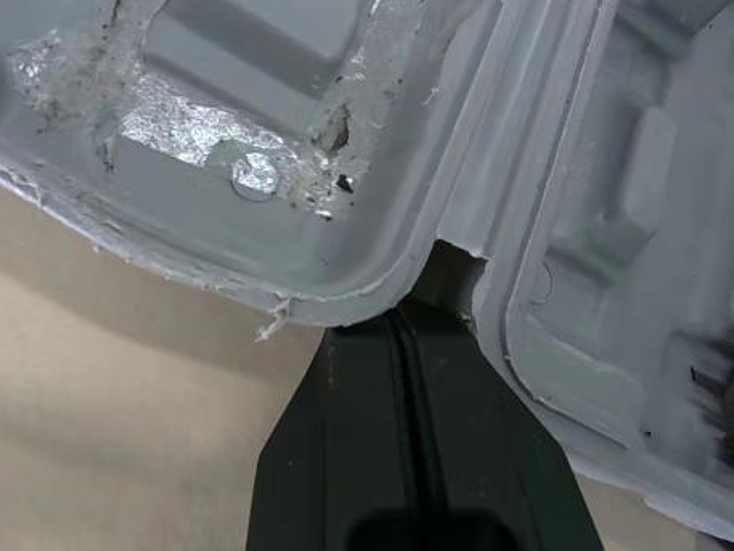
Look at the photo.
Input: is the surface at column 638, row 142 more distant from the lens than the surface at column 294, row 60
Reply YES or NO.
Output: YES
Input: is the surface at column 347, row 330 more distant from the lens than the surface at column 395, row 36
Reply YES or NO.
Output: NO
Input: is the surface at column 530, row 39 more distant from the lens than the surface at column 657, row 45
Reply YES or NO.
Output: NO
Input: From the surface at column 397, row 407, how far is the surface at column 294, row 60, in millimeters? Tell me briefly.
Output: Best guess: 61 millimetres.
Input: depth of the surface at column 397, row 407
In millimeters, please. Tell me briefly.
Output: Roughly 69 millimetres.
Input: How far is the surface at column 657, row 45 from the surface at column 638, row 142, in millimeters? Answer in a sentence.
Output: They're about 27 millimetres apart.
